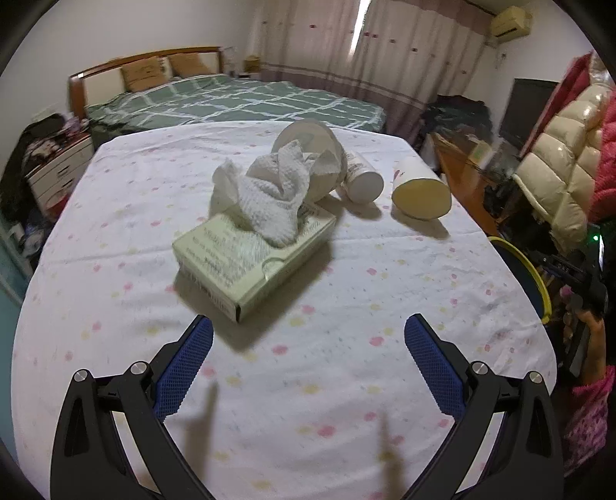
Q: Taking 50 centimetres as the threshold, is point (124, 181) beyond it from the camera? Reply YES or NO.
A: NO
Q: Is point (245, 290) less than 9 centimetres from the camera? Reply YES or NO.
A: NO
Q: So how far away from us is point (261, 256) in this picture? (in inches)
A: about 6.2 inches
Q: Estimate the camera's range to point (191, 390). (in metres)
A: about 0.116 metres
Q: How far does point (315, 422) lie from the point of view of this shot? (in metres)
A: about 0.117 metres
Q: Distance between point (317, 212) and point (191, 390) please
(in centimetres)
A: about 16.9 centimetres
